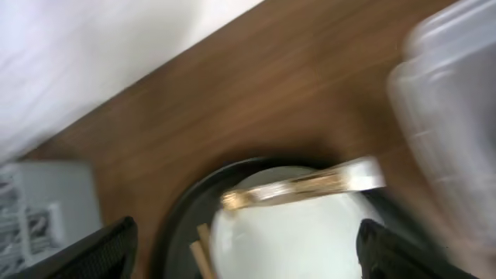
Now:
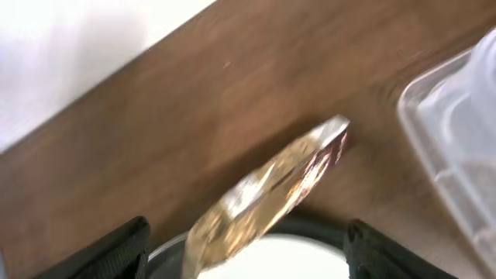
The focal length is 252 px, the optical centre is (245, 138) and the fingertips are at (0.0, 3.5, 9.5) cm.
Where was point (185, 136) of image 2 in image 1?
[231, 100]
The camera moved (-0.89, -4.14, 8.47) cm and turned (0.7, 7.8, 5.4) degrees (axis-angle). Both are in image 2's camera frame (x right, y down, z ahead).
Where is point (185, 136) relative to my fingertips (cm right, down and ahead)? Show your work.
Same point in image 1: (231, 100)
Lens distortion: small
With the camera's turn undone = (231, 100) rotated by (-0.7, -7.8, -5.4) degrees = (193, 106)
Shift in y = 106 − 136 = -30 px
Pixels from centre = 106 − 138 = -32 px
Depth = (focal length × move down − pixels from centre × move ahead) ÷ shift = (252 × (-4.14) − (-32) × 8.47) ÷ (-30) = (-1043.28 − (-271.04)) ÷ (-30) = -772.24 ÷ (-30) = 25.7 cm
Right of the camera = (x − centre x) × depth ÷ focal length = (185 − 245) × 25.7 ÷ 252 = -6.1 cm
Down from the camera = (y − centre y) × depth ÷ focal length = (136 − 138) × 25.7 ÷ 252 = -0.2 cm
Offset = (right, down, depth) − fingertips = (-6.1, -0.2, 25.7) − (0.0, 3.5, 9.5) = (-6.1, -3.7, 16.2) cm
Would the fingertips close on that exact spot? no
